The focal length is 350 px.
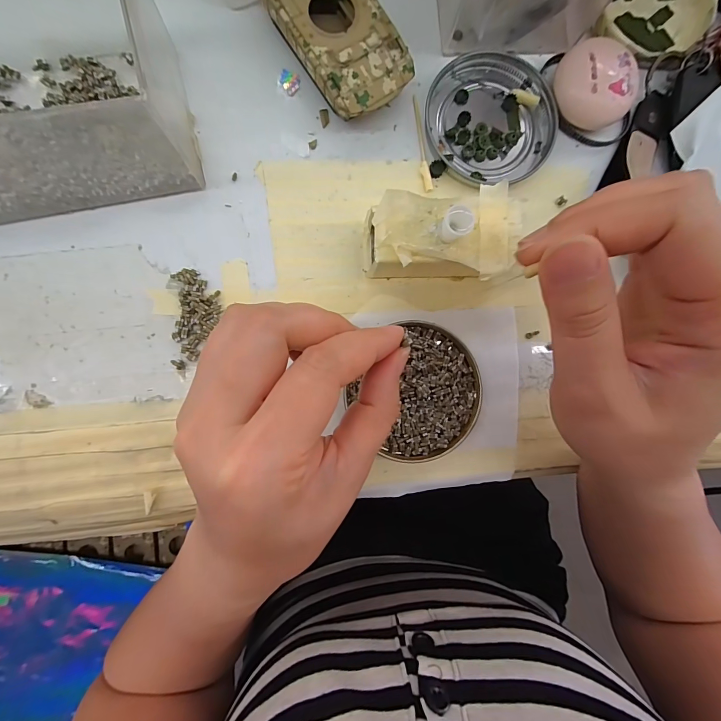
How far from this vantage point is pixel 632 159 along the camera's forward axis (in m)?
0.211

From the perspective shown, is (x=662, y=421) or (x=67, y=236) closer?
(x=662, y=421)

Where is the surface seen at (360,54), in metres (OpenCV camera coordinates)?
(0.000, -0.165, 0.189)

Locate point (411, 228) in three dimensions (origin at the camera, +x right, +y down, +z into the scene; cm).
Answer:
(2.6, -6.8, 18.0)

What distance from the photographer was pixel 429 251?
17.9cm

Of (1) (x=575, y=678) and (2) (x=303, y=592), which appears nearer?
(1) (x=575, y=678)

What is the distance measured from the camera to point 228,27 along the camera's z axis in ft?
0.681

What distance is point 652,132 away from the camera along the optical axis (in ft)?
0.723

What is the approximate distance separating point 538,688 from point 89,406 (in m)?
0.273

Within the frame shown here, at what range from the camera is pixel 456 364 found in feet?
0.681

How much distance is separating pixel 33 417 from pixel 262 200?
0.176 metres

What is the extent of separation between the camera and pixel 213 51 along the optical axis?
20.6 centimetres

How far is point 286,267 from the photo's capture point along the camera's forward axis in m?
0.207

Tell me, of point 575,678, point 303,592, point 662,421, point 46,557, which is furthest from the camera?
point 46,557

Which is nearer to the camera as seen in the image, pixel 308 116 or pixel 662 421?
pixel 662 421

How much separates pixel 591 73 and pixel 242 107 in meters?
0.201

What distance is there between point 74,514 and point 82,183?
0.179 m

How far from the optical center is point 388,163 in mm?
214

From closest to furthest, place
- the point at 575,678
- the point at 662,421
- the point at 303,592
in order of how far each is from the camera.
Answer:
the point at 662,421
the point at 575,678
the point at 303,592

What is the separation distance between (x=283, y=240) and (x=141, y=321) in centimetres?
9.4

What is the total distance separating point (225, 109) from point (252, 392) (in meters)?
0.188

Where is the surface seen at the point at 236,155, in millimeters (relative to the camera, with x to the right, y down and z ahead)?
(-72, -120, 206)

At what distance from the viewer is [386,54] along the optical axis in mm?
191
